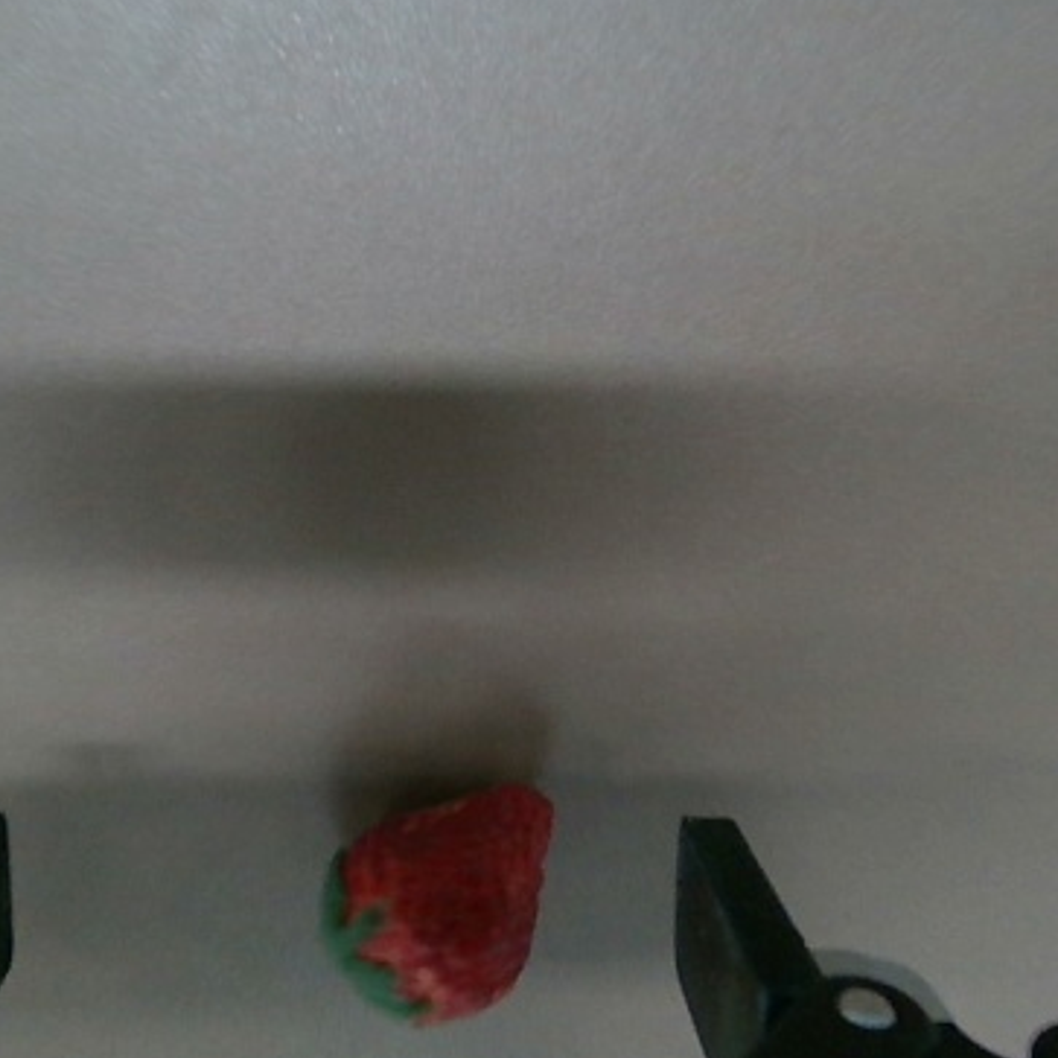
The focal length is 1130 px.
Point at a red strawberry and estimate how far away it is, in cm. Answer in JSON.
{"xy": [429, 899], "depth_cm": 15.1}
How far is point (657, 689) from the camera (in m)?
0.176
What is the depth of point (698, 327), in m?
0.167
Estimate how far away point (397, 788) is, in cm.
17.8
